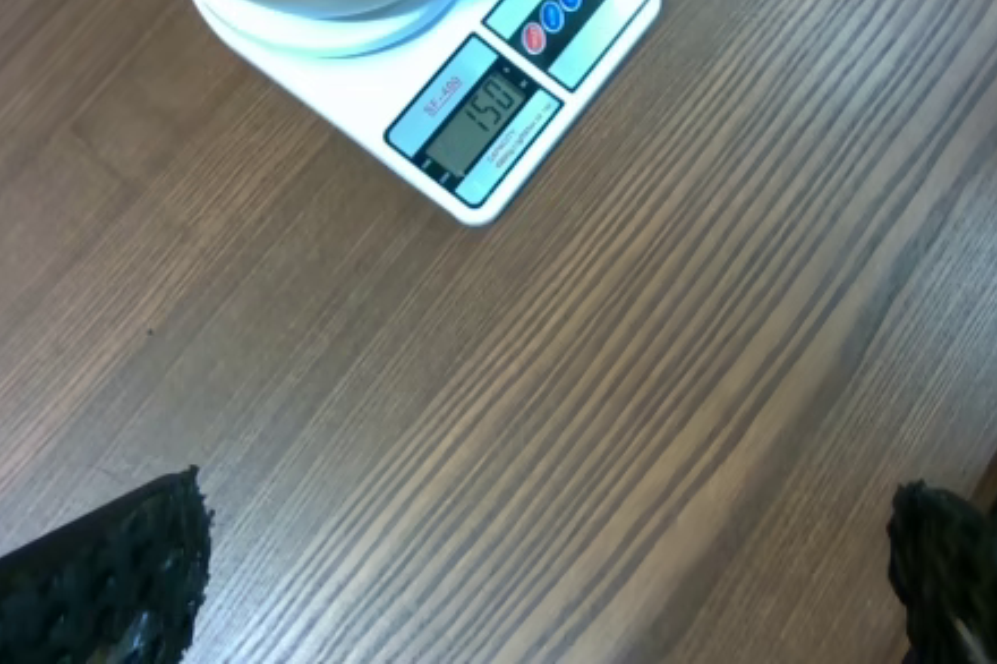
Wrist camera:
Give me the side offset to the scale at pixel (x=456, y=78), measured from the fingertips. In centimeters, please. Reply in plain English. It's 5.0 cm left.
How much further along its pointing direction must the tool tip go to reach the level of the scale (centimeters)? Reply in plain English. It's 26.9 cm.
